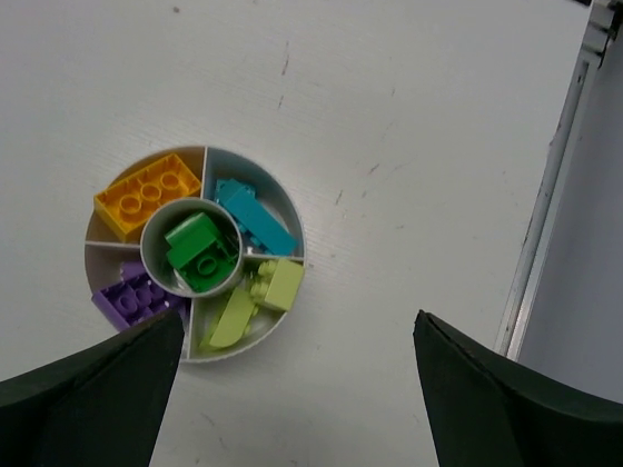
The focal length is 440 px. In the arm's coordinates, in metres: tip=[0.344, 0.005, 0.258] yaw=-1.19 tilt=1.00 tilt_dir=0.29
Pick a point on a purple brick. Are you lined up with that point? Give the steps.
Purple brick: pixel (129, 301)
Spot straight below the gripper: (278, 320)
Error right in the image ≈ -0.096 m
Error up in the image ≈ 0.011 m
Image right, in the arm's axes = (cos(yaw), sin(yaw)) = (cos(-1.19), sin(-1.19)) = (0.372, -0.928)
Image up, in the arm's axes = (-sin(yaw), cos(yaw)) = (0.928, 0.372)
Move = error right · image right + error up · image up = -0.096 · (0.372, -0.928) + 0.011 · (0.928, 0.372) = (-0.026, 0.093) m
Target = tip + move = (0.344, 0.005) + (-0.026, 0.093) = (0.318, 0.098) m
Length of the move = √((-0.026)² + 0.093²) = 0.097 m
Lined up (within 0.02 m)? 0.097 ≥ 0.02, so no
